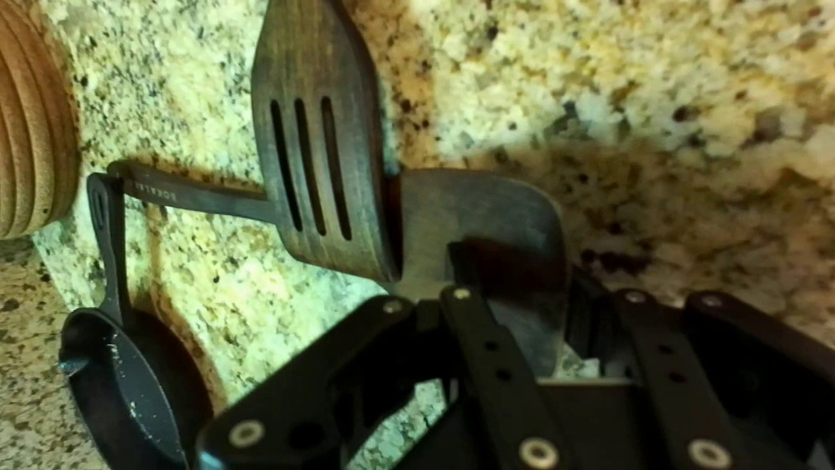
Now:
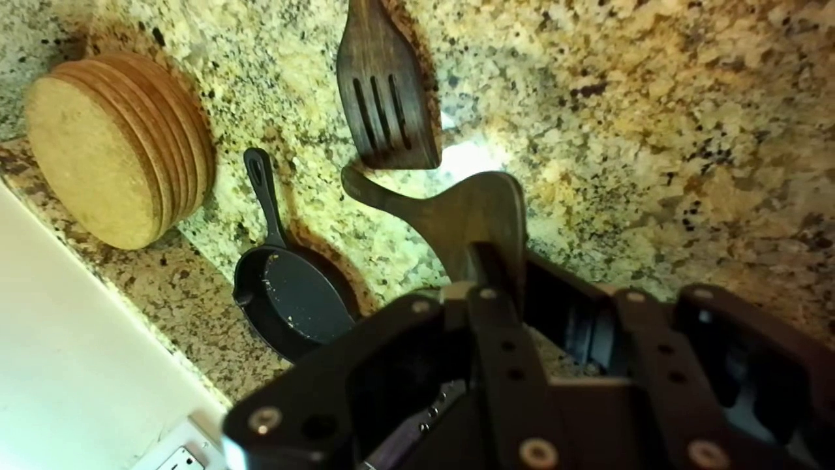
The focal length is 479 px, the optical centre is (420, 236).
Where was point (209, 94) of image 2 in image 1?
[81, 80]
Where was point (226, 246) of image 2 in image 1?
[79, 283]
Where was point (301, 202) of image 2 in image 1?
[168, 263]
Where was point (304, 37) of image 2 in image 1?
[202, 36]
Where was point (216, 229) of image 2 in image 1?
[71, 257]
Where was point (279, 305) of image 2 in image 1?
[123, 383]
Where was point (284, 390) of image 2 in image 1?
on the gripper
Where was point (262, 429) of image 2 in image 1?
on the gripper
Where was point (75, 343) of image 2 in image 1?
out of view
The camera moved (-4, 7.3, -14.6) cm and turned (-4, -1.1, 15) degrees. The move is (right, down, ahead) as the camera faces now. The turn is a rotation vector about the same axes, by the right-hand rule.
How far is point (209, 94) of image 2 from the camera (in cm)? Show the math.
Same point in image 1: (81, 80)
Lens distortion: small
Corrected for the turn = (81, 80) rotated by (4, 1.1, -15) degrees = (55, 138)
Parallax in x = 55 - 209 = -154 px
Pixels from centre = 55 - 420 = -365 px
Depth = (focal length · move right - pixels from centre · move ahead) / parallax = (479 · (-4) - (-365) · (-14.6)) / (-154) = (-1916 - 5329) / (-154) = -7245 / (-154) = 47.0 cm
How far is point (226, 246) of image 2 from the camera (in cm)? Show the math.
Same point in image 1: (79, 283)
Lens distortion: small
Corrected for the turn = (79, 283) rotated by (4, 1.1, -15) degrees = (115, 333)
Parallax in x = 115 - 226 = -111 px
Pixels from centre = 115 - 420 = -305 px
Depth = (focal length · move right - pixels from centre · move ahead) / parallax = (479 · (-4) - (-305) · (-14.6)) / (-111) = (-1916 - 4453) / (-111) = -6369 / (-111) = 57.4 cm
